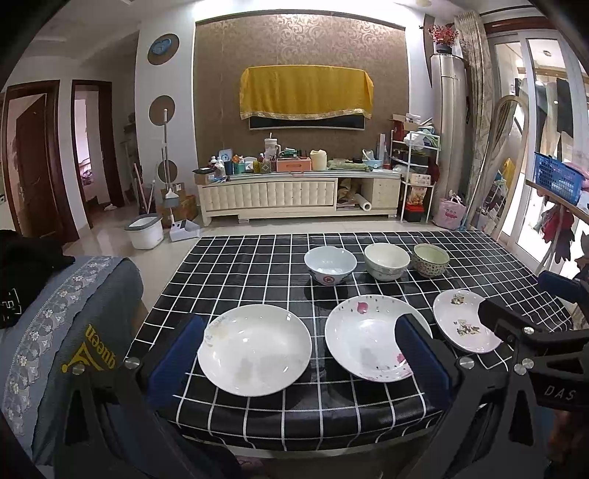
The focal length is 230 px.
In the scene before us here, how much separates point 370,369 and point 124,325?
691 millimetres

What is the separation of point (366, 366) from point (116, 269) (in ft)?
2.485

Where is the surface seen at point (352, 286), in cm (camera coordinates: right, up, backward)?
(12.3, -8.7, -49.1)

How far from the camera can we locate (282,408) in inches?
9.92

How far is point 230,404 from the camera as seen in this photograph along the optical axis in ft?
0.827

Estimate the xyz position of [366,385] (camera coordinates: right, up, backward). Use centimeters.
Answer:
(10.2, -20.4, -27.9)

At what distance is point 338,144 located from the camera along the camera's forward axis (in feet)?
6.288

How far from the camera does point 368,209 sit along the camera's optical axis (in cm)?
187.7

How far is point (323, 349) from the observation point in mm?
346

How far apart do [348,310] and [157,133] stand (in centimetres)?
232.6

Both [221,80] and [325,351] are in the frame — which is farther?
[221,80]

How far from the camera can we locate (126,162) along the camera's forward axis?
8.350 feet

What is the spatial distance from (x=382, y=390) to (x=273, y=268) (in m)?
0.377

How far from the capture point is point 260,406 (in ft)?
0.832

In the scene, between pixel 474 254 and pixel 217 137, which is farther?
pixel 217 137

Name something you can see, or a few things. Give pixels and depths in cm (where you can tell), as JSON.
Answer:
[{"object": "blue basket", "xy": [558, 177]}, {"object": "white bucket", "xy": [144, 232], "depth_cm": 141.1}, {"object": "blue-white bowl", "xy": [330, 264], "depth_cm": 52.5}, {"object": "small plate", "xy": [457, 319], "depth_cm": 36.3}, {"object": "patterned green bowl", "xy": [431, 260]}, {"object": "large pink-flowered plate", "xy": [364, 341], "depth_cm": 34.9}]

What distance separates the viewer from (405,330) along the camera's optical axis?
9.5 cm

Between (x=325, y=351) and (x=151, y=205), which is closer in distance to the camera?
(x=325, y=351)
